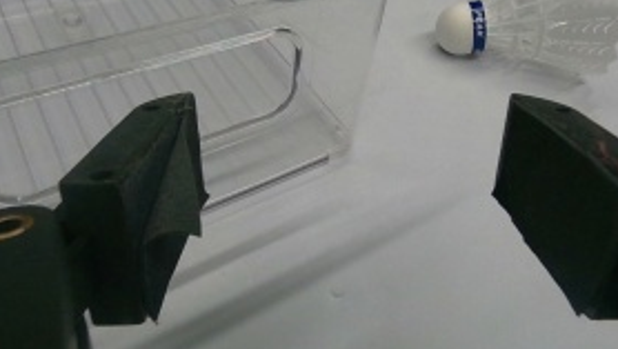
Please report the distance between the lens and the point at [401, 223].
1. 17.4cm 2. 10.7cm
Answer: 1
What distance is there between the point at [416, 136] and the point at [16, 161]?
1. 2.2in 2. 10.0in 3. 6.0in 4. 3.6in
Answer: 3
